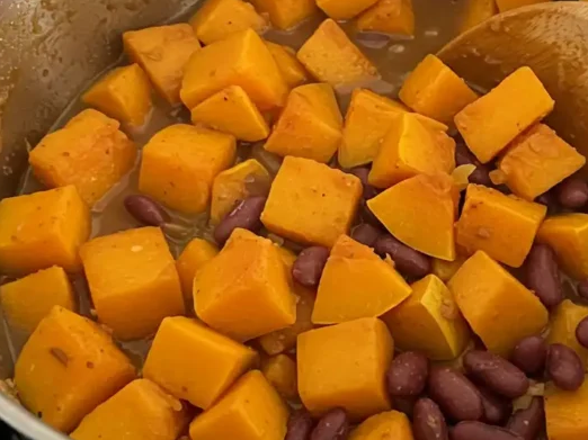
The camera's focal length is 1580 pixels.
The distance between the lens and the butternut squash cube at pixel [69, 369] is 35 cm.
